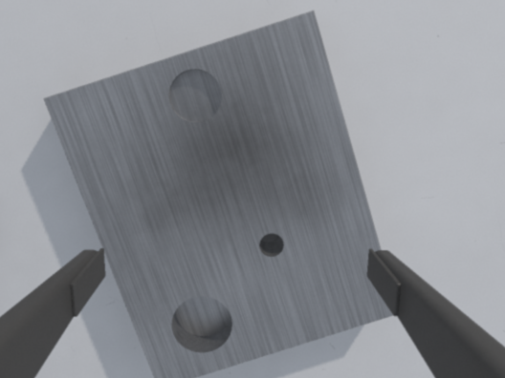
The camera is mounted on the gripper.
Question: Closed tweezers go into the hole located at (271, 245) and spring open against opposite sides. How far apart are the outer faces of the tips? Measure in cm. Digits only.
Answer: 0.9

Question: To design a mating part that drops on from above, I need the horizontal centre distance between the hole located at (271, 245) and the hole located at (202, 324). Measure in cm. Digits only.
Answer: 3.9

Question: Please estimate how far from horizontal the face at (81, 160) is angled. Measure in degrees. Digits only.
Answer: 0

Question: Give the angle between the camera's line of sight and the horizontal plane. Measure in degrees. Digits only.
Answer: 77

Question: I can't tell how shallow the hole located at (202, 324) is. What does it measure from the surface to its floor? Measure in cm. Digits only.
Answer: 1.0

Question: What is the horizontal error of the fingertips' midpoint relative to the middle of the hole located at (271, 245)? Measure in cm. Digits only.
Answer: 1.4

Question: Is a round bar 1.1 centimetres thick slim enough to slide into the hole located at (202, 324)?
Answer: Yep

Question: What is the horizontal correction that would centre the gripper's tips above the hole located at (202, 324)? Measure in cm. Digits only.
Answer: 3.9

